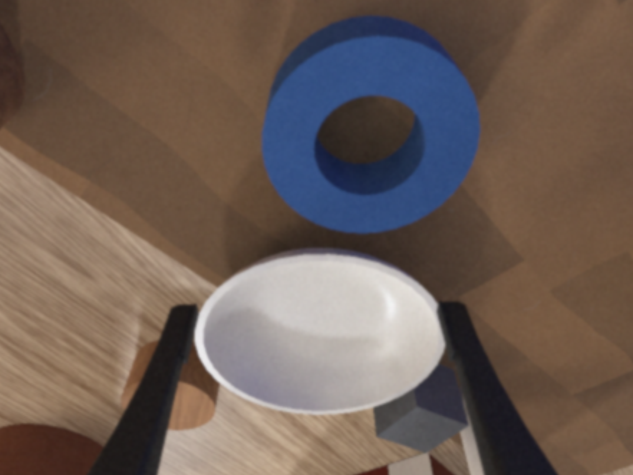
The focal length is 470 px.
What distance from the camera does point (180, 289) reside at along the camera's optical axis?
0.200m

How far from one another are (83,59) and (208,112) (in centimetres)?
3.8

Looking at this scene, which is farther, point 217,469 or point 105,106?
point 217,469

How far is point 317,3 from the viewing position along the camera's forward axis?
13.1 centimetres

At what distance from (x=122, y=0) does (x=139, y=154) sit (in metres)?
0.048

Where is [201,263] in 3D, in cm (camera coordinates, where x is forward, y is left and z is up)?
(19.0, 4.6, -1.0)

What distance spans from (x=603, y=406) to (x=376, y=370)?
13.7 cm

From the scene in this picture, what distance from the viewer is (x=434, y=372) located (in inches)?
8.90

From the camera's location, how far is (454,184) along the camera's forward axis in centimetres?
14.5

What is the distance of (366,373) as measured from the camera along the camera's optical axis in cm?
21.7

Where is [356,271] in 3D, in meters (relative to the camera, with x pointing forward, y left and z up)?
(0.187, -0.016, -0.014)

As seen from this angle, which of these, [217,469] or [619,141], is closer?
[619,141]

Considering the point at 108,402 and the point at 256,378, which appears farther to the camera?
the point at 108,402

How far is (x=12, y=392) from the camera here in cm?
24.8

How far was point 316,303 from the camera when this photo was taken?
200 mm

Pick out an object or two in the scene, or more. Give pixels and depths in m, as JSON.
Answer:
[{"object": "cylinder", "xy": [190, 391], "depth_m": 0.209}, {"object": "cube", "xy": [424, 412], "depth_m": 0.206}, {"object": "bowl", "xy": [319, 332], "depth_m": 0.211}]

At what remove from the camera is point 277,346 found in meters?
0.216

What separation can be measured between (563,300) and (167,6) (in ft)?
0.617
